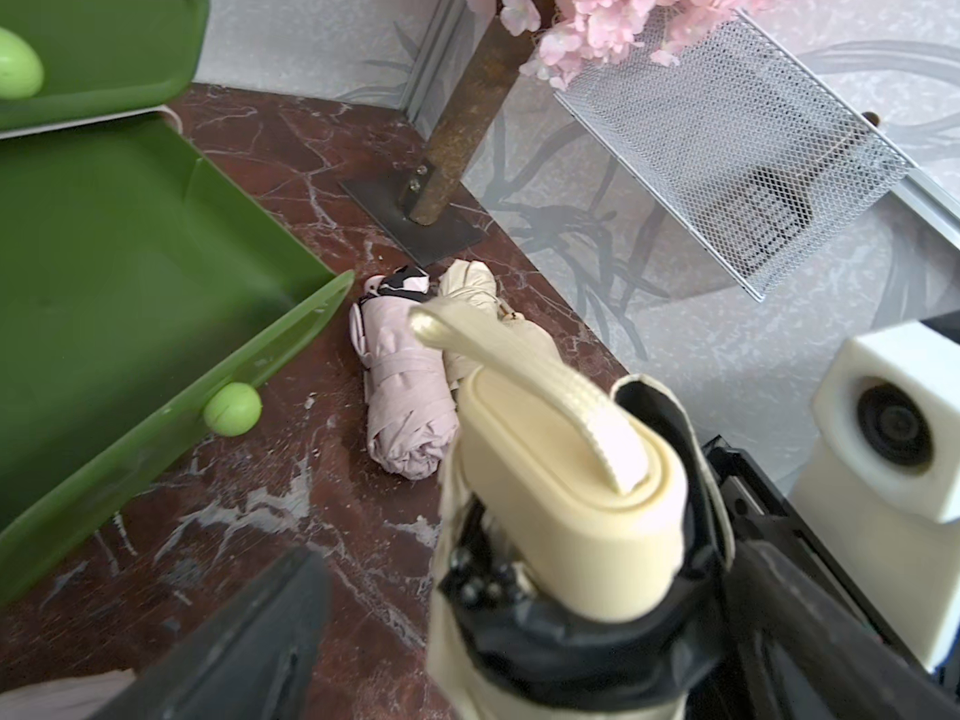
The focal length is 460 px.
* **the cream umbrella @ (565, 470) lateral position vs fingertips:** 0.6 cm to the right
* **fingertip-to-open drawer @ (53, 300) lateral offset:** 24.3 cm to the left
* **distance from camera to the pink umbrella @ (404, 392):** 35.0 cm
* **sideways offset of the pink umbrella @ (404, 392) from fingertips:** 9.4 cm to the left
